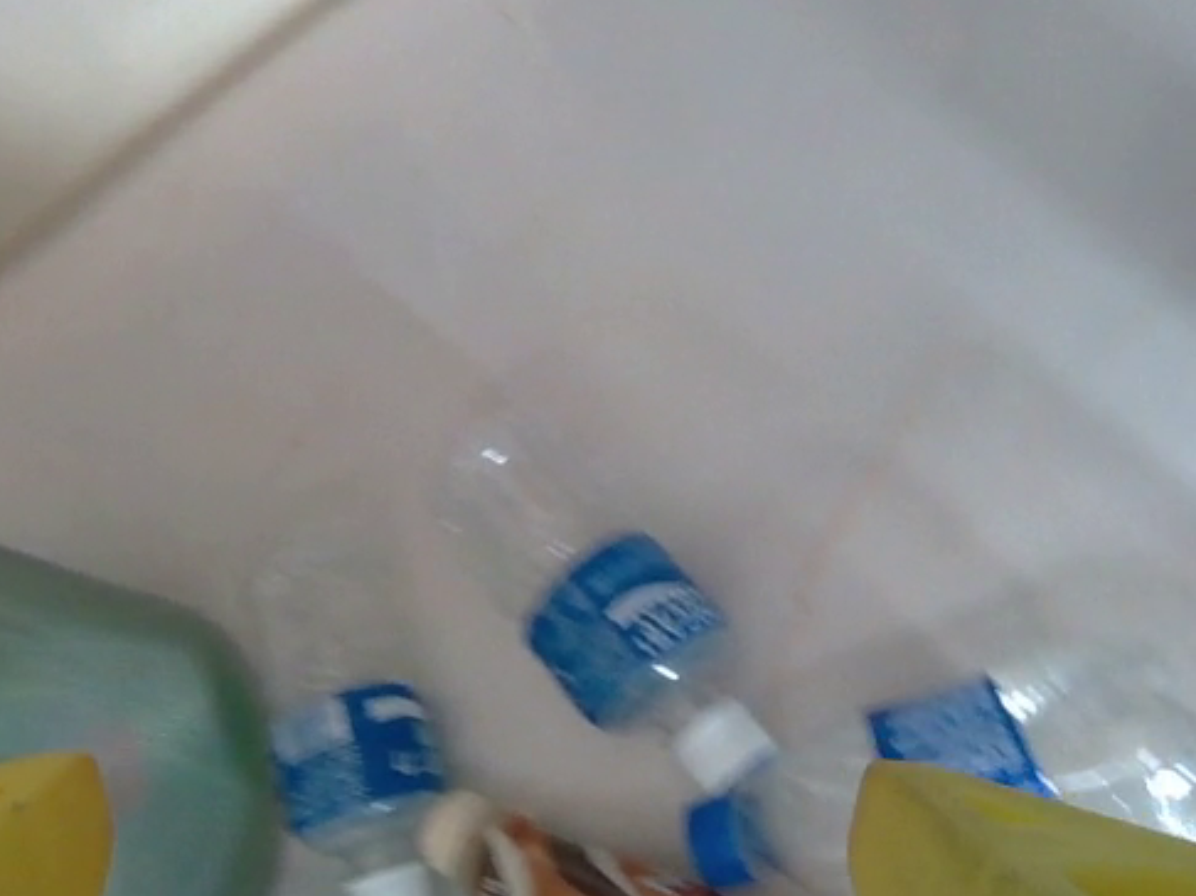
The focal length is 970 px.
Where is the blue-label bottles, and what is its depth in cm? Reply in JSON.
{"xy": [621, 624], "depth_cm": 33.6}
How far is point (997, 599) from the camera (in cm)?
34.6
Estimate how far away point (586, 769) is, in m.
0.388
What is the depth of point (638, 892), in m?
0.324
